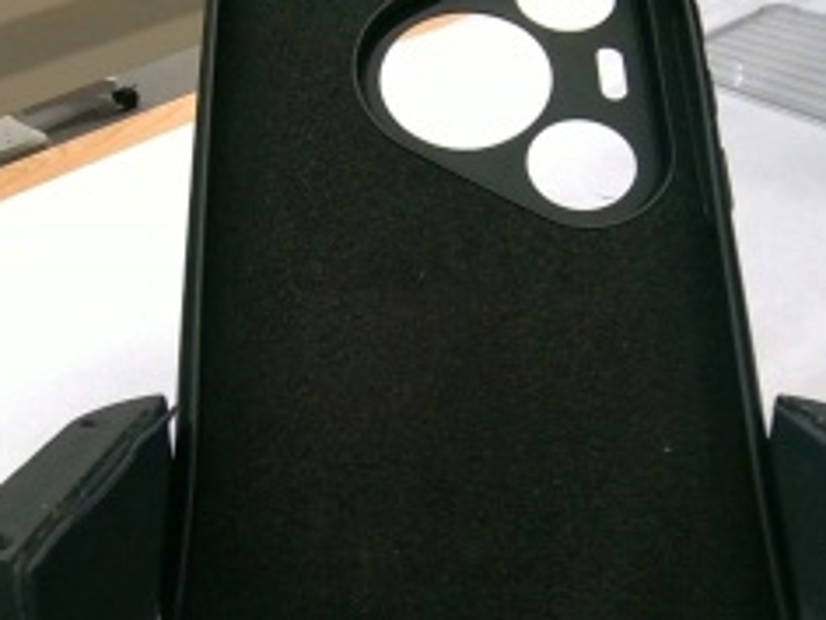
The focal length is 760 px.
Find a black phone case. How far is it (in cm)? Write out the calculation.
Pixel: (481, 618)
Edge pixels: (183, 395), (757, 395)
Apparent size = 757 − 183 = 574 px
Actual size ≈ 7.0 cm
Distance = focal length × actual size / apparent size = 760 × 7.0 / 574 = 9.3 cm
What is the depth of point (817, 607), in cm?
8.2
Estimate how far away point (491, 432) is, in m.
0.094
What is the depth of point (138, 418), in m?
0.087
